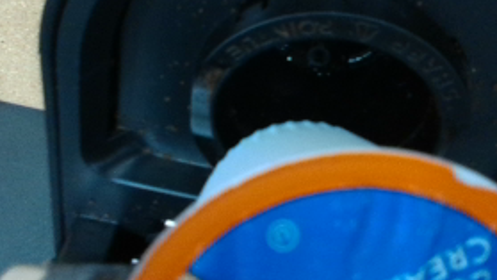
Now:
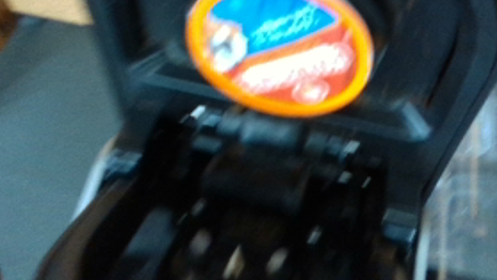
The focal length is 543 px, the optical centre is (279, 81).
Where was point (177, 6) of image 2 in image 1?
[178, 78]
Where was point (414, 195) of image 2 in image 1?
out of view
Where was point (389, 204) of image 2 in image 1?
out of view
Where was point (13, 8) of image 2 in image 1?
out of view
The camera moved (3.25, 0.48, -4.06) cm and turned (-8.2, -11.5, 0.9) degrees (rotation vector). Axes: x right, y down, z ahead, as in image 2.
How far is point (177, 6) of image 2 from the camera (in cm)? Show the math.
In image 1: (178, 78)
Lens distortion: small
Without the rotation = (178, 78) rotated by (8.2, 11.5, -0.9) degrees = (287, 1)
Disparity in x = 287 - 177 = 110 px
Pixels from centre = 287 - 279 = 8 px
Depth = (focal length * move right - pixels from centre * move ahead) / disparity = (543 * 3.25 - 8 * (-4.06)) / 110 = (1764.75 - (-32.48)) / 110 = 1797.23 / 110 = 16.3 cm
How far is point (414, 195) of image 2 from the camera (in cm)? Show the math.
In image 1: out of view, so can't triangulate
Estimated depth ~ 18.5 cm
